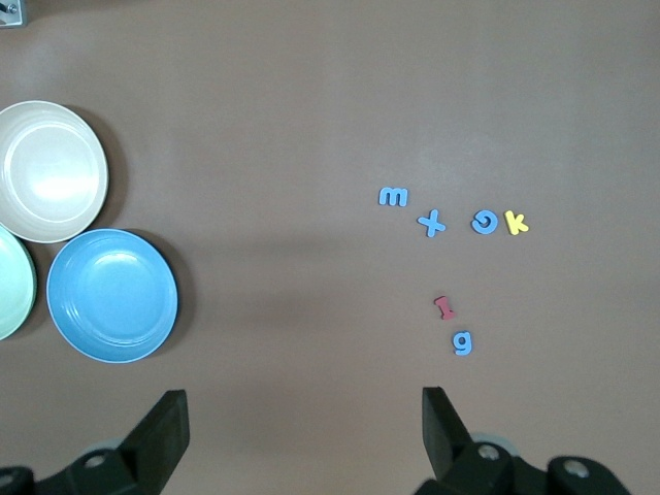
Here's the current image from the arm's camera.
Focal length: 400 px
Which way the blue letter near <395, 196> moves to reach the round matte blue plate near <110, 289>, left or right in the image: left.
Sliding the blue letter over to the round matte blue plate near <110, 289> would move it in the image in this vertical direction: down.
